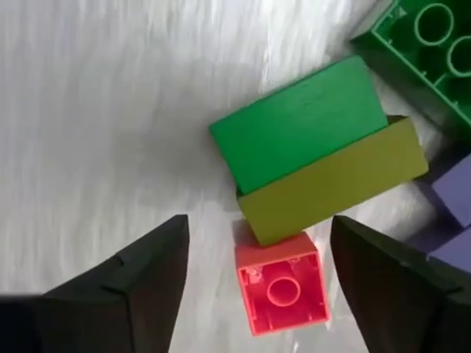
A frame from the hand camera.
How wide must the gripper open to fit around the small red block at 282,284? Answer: 3.1 cm
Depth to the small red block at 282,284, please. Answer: 12.5 cm
